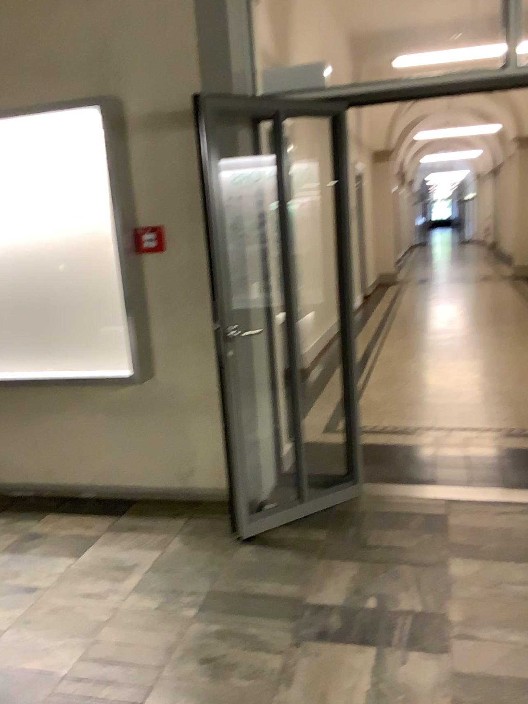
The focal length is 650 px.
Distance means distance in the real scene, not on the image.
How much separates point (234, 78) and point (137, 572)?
2.44 metres

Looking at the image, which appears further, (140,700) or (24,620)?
(24,620)

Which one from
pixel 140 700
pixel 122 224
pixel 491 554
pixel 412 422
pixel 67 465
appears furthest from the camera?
pixel 412 422

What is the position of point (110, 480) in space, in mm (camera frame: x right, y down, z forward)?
(-910, 761, 3846)

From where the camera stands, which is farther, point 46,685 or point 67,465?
point 67,465

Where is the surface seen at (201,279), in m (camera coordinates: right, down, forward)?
(-0.33, -0.39, 3.47)

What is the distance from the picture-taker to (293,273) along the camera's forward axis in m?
3.44

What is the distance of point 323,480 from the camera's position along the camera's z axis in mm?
3769

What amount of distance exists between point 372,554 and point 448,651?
747 millimetres

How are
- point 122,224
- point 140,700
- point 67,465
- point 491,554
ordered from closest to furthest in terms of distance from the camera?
point 140,700 < point 491,554 < point 122,224 < point 67,465

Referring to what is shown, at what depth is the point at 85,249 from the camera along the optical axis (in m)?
3.55

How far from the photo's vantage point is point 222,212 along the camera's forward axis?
3379mm

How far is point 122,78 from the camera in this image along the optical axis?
3.34 meters

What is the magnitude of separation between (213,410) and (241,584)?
1047 mm

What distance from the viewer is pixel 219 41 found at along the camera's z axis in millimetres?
3180

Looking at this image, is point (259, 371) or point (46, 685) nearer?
point (46, 685)

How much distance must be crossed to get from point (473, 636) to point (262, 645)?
0.78 meters

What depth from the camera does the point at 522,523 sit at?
10.6 ft

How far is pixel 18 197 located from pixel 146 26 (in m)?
1.14

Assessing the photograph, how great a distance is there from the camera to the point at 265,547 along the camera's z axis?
3174 millimetres

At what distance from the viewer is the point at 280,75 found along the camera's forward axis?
11.3ft

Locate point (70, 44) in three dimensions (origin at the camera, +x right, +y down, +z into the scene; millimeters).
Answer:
(-1010, -1604, 3378)

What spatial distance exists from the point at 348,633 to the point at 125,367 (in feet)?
6.12
